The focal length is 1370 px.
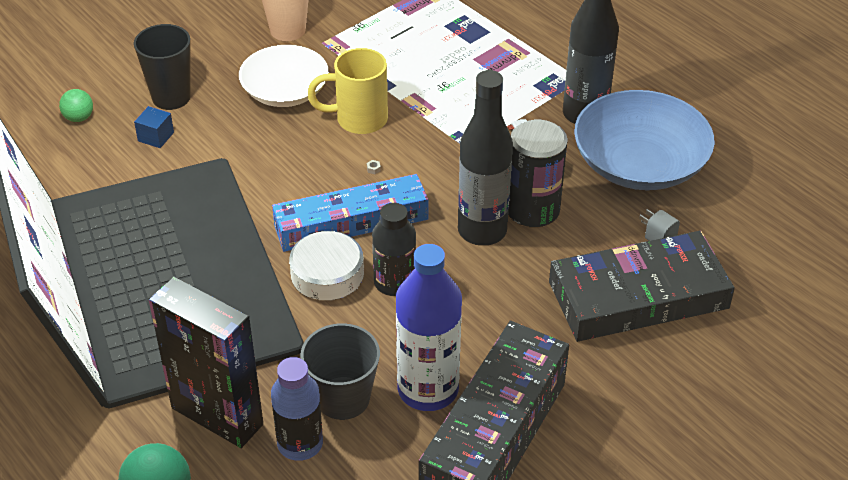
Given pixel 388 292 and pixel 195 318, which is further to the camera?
pixel 388 292

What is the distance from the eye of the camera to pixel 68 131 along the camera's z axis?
5.838 ft

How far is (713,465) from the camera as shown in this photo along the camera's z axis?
1.420m

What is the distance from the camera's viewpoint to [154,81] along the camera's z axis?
1.771 metres

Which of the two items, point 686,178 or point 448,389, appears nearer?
point 448,389

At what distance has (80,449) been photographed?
56.36 inches

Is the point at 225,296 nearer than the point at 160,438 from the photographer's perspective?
No

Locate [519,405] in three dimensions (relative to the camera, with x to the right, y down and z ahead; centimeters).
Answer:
(9.6, 16.7, 138.5)

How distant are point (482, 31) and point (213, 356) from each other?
0.772 metres

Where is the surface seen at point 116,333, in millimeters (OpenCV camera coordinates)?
(-342, 104, 1526)

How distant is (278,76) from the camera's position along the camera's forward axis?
1.853m

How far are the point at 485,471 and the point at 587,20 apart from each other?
623mm

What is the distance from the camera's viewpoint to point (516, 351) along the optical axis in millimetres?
1434

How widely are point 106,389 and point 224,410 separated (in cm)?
15.6

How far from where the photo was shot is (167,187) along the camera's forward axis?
1.690 m

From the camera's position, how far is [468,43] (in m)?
1.910

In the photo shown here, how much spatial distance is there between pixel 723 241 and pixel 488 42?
1.540 ft
